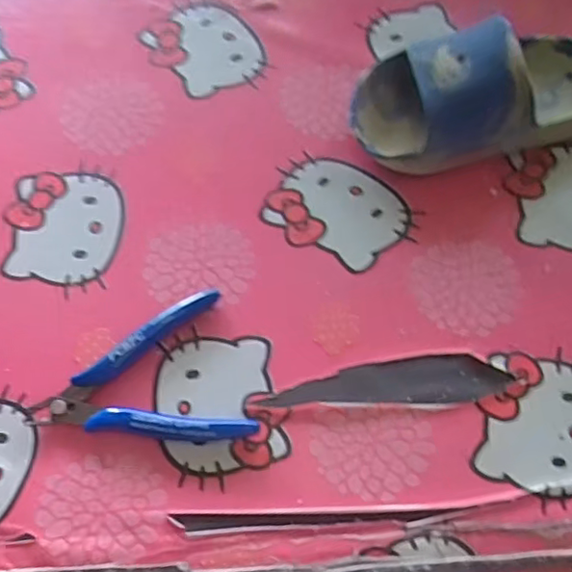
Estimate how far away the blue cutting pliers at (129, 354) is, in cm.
34.0
